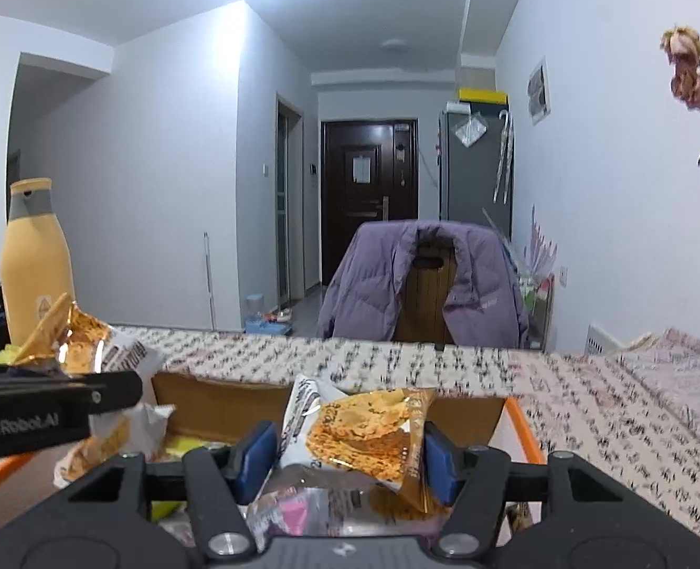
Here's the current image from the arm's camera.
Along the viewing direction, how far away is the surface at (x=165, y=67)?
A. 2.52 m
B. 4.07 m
A
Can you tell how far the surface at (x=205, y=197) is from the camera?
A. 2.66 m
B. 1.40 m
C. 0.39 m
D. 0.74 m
A
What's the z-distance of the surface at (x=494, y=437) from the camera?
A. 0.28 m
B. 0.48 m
A
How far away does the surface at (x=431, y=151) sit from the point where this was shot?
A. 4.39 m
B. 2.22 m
A
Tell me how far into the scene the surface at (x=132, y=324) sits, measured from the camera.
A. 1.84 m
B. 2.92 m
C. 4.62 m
B
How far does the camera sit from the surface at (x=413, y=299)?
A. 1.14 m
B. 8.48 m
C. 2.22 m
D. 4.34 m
A
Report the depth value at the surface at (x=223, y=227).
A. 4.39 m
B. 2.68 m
B
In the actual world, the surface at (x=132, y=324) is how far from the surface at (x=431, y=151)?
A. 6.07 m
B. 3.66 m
B
